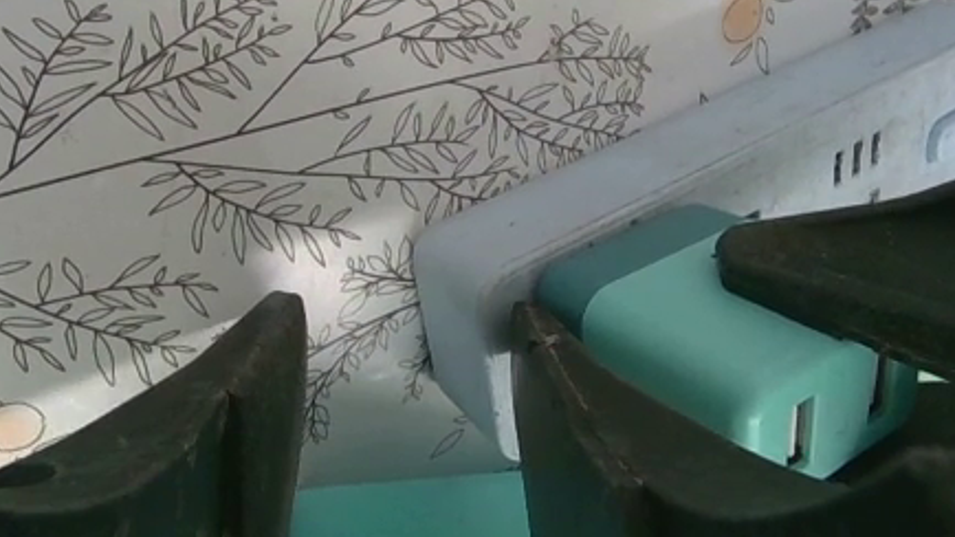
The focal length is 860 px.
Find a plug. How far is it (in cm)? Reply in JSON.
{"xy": [804, 397], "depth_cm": 11.8}
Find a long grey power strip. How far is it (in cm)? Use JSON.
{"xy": [905, 106], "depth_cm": 19.1}
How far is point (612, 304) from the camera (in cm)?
13.6
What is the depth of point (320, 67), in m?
0.146
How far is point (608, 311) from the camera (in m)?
0.135
